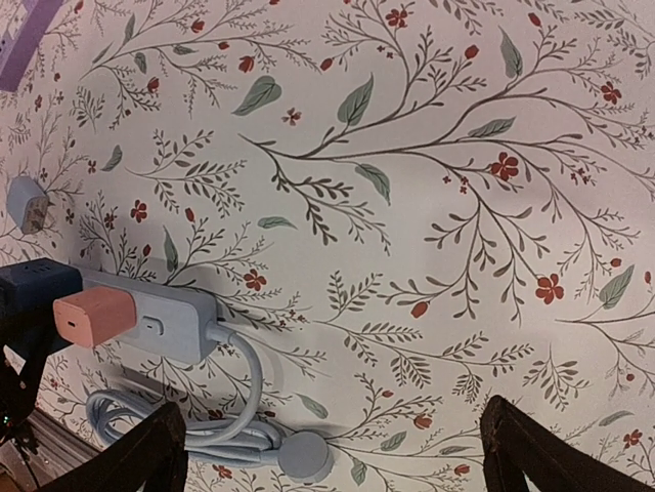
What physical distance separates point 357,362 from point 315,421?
0.191 ft

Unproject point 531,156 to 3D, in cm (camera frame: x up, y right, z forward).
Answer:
(4.9, 11.3, 16.8)

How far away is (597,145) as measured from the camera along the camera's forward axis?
15.7 centimetres

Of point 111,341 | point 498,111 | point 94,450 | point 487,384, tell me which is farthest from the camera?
point 94,450

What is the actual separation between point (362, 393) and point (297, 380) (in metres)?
0.044

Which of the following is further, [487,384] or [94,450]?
[94,450]

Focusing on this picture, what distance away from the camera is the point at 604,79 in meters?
0.149

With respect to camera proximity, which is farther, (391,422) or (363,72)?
(391,422)

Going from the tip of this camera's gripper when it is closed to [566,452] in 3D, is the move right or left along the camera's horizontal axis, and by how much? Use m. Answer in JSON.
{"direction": "right", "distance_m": 0.052}

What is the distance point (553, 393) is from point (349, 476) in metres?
0.157

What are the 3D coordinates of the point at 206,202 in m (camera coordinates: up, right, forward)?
(0.027, -0.079, 0.216)

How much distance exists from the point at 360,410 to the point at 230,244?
0.137m

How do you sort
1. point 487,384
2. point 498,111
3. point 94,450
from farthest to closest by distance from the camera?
point 94,450
point 487,384
point 498,111

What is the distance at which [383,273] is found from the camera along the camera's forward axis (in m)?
0.197

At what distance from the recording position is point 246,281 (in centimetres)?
21.7

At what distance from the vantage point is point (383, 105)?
0.183 m

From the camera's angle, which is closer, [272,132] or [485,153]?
[485,153]

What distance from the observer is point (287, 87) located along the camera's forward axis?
0.194m

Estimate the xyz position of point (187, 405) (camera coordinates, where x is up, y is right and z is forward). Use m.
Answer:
(-0.130, -0.114, 0.247)

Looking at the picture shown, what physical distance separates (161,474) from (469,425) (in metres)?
0.193

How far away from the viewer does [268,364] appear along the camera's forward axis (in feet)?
0.730

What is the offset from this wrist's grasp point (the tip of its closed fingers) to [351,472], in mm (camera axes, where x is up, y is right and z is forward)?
(-116, 15, 129)

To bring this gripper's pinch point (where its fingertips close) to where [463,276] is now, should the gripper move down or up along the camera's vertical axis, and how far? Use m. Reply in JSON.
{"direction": "up", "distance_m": 0.035}

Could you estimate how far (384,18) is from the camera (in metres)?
0.175

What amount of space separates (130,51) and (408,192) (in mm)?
237

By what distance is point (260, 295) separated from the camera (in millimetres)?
216

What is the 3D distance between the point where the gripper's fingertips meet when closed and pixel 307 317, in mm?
119
